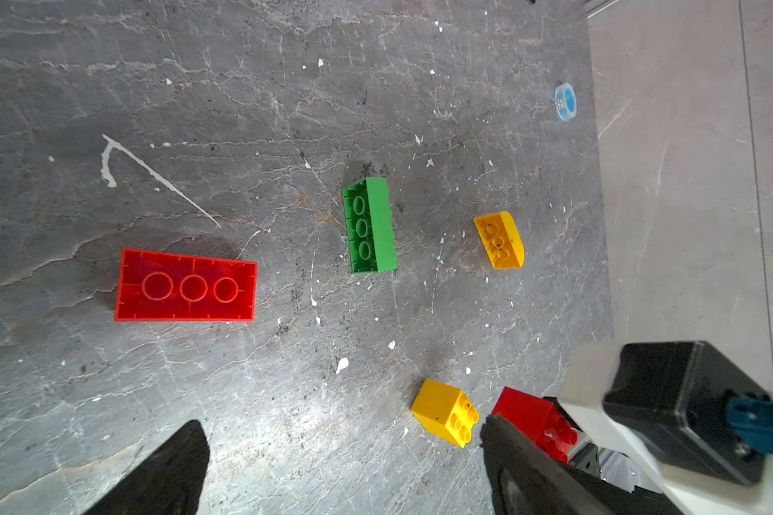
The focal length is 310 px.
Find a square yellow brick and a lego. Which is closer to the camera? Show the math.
Square yellow brick: pixel (497, 228), depth ≈ 33.1 cm
Lego: pixel (169, 286), depth ≈ 15.5 cm
Depths: 15.5 < 33.1
Closer: lego
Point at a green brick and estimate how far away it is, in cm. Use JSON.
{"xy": [367, 205], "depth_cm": 22.5}
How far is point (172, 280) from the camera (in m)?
0.155
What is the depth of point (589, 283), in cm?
53.2
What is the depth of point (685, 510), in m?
0.113
